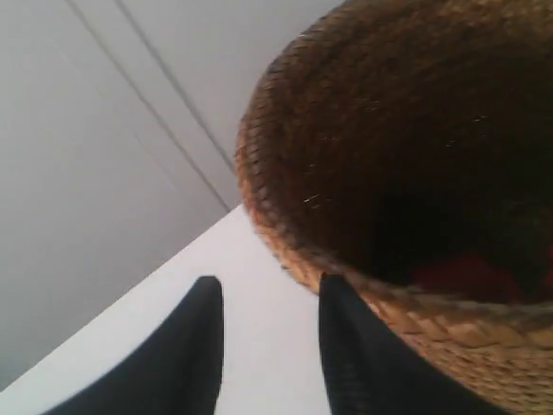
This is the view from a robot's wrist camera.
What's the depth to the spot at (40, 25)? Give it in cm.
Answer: That's 56.5 centimetres.
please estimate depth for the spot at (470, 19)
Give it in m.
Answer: That's 0.323 metres.
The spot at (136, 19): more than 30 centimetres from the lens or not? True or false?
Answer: true
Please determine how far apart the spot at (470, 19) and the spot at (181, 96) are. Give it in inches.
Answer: It comes to 17.9 inches.
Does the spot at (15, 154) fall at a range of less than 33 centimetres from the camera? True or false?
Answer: false
